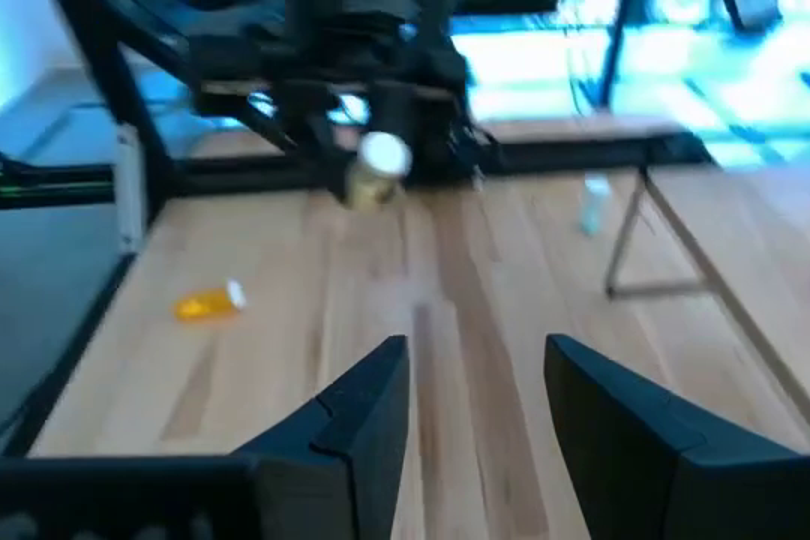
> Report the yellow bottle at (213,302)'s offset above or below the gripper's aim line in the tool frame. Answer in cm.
Go 14.5 centimetres down.
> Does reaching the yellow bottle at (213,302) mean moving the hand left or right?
The yellow bottle at (213,302)? left.
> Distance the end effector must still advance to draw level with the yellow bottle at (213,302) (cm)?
Roughly 34.7 centimetres.
